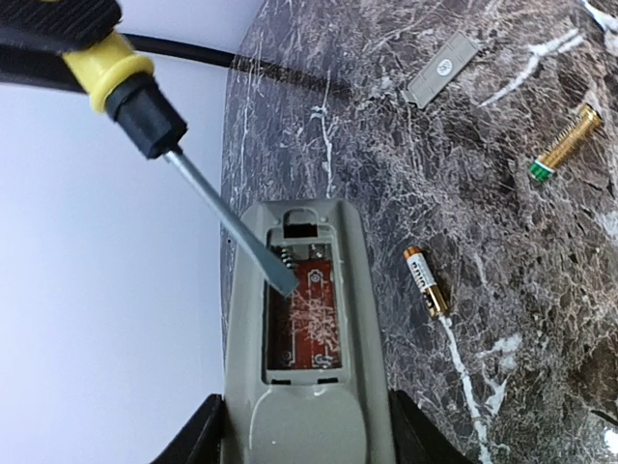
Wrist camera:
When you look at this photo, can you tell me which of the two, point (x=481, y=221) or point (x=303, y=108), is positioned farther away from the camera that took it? point (x=303, y=108)
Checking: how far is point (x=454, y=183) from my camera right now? ~17.0 cm
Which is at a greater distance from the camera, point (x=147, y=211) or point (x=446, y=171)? point (x=147, y=211)
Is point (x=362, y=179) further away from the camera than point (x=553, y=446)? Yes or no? yes
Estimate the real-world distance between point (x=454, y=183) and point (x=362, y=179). ~8.6 cm
